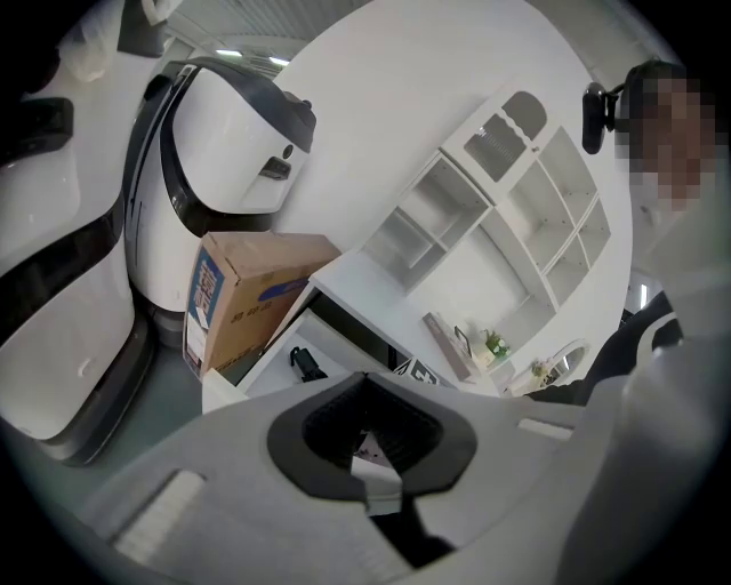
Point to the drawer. (257, 371)
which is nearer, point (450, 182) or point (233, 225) point (233, 225)
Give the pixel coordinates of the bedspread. can't see any bedspread
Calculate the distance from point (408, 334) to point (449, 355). 19.3cm
